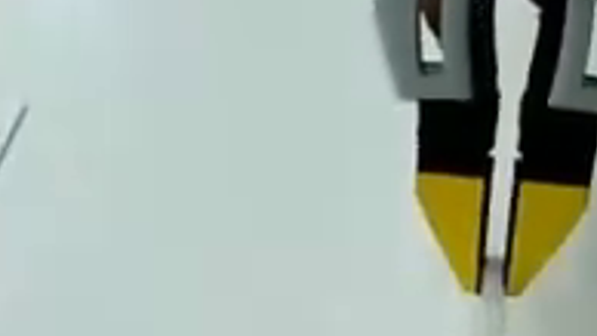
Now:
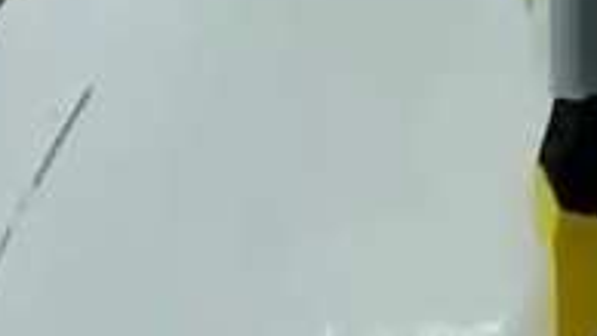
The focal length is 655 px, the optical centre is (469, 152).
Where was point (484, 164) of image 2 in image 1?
[396, 145]
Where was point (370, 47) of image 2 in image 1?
[288, 42]
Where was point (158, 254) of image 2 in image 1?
[96, 258]
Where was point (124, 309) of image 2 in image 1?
[67, 314]
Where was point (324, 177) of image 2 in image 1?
[246, 169]
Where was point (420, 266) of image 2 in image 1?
[337, 247]
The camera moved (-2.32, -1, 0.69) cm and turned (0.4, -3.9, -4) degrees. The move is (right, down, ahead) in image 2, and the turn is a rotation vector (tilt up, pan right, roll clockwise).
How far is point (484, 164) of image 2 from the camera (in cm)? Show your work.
In image 1: (396, 145)
Lens distortion: small
Corrected for the turn = (396, 145) rotated by (-0.4, 3.9, 4) degrees = (441, 146)
Disparity in x = 441 − 484 = -43 px
Pixels from centre = 441 − 469 = -28 px
Depth = (focal length × move right − pixels from centre × move ahead) ÷ disparity = (655 × (-2.32) − (-28) × 0.69) ÷ (-43) = (-1519.6 − (-19.32)) ÷ (-43) = -1500.28 ÷ (-43) = 34.9 cm
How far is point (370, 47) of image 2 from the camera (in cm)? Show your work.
In image 1: (288, 42)
Lens distortion: too large to triangulate
Depth by eye ≈ 44.6 cm
